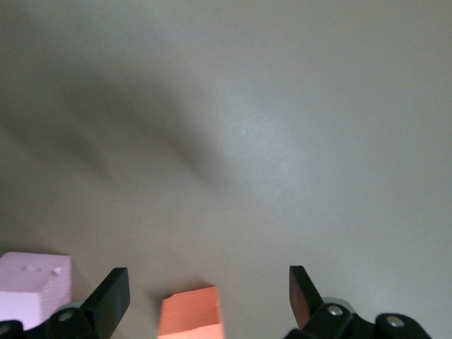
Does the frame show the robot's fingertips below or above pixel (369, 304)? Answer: In the frame, the robot's fingertips are above pixel (369, 304).
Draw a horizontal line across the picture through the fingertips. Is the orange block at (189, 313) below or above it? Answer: In the picture, the orange block at (189, 313) is below the fingertips.
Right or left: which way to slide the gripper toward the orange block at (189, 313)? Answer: The orange block at (189, 313)? left.
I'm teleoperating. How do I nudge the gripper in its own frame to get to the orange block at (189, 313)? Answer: Move the gripper 2.8 cm left, 10.4 cm down and 11.0 cm forward.
